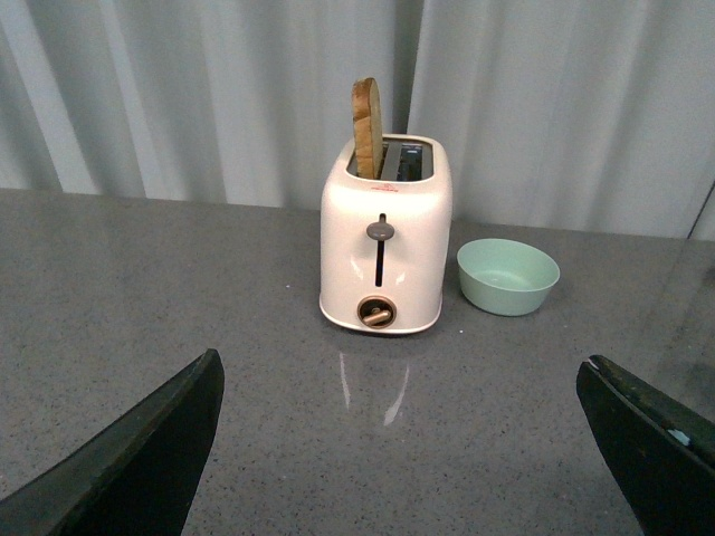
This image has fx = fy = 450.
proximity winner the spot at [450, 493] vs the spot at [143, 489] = The spot at [143, 489].
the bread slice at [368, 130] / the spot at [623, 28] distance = 39 centimetres.
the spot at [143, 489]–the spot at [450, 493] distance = 31 centimetres.
